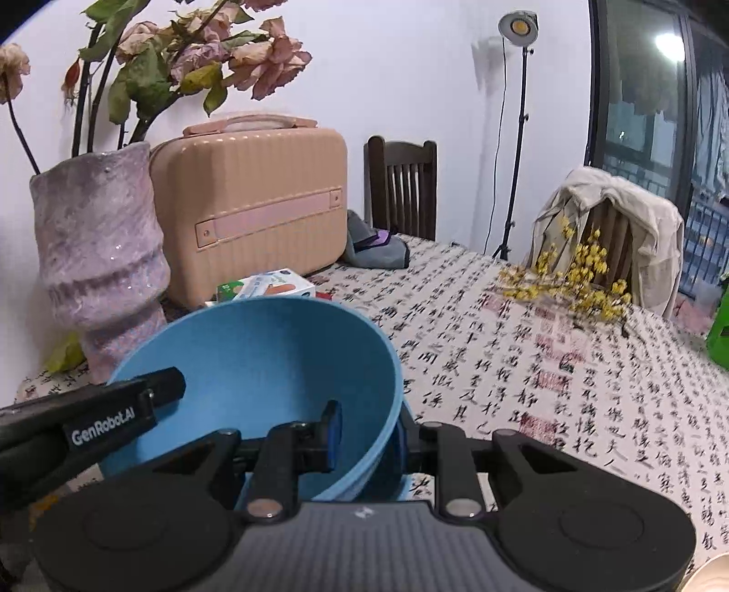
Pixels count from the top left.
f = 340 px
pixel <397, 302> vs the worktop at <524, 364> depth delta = 12.1 cm
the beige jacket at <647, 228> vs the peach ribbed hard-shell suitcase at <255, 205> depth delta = 44.7 cm
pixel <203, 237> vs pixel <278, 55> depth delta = 14.9 cm
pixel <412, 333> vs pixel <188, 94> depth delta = 21.6 cm
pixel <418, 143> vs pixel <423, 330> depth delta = 64.3 cm
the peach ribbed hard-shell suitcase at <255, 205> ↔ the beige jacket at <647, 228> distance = 124.4 cm
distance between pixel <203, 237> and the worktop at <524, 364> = 41.5 cm
